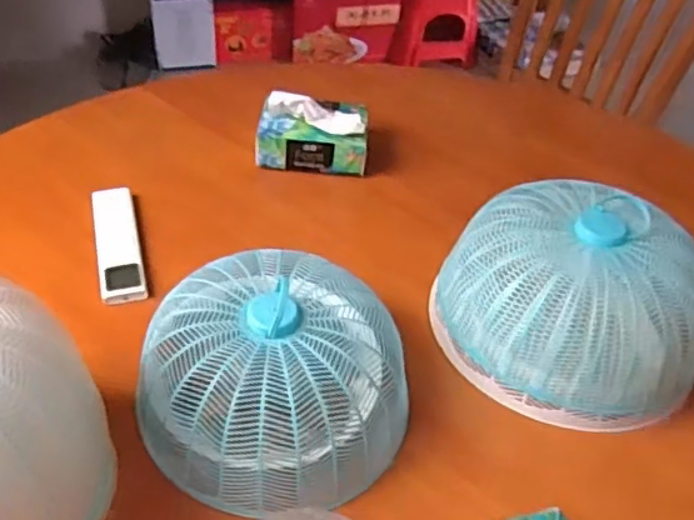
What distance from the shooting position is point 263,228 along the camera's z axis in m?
0.805

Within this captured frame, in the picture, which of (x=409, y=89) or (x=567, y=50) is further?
(x=567, y=50)

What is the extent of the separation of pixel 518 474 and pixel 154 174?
53.3 cm

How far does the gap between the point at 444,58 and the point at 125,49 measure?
1116 mm

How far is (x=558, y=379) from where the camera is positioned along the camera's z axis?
0.610 m

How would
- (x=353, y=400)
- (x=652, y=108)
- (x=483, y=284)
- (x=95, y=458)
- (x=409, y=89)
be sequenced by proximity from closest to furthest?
1. (x=95, y=458)
2. (x=353, y=400)
3. (x=483, y=284)
4. (x=409, y=89)
5. (x=652, y=108)

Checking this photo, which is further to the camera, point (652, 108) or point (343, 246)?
point (652, 108)

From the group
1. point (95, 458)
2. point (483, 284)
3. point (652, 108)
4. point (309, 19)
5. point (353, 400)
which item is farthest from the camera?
point (309, 19)

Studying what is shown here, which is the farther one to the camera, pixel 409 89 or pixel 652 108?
pixel 652 108

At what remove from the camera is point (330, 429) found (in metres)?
0.533

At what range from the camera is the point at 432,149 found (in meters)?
0.919

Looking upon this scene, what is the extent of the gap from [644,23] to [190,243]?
104.6cm

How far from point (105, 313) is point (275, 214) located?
237mm

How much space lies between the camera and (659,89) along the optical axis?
137.4 cm

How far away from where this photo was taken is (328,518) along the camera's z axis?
1.416ft

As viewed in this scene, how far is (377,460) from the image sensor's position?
1.883 ft

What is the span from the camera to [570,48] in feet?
4.929

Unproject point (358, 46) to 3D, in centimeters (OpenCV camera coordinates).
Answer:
(3.4, -75.7, 249.6)

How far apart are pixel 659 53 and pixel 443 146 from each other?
26.47 inches

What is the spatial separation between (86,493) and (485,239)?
1.322 ft

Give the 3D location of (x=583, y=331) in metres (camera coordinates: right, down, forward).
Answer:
(0.189, 0.058, 0.592)

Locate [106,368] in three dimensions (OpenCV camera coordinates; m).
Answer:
(-0.225, 0.101, 0.640)

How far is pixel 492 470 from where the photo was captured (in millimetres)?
615
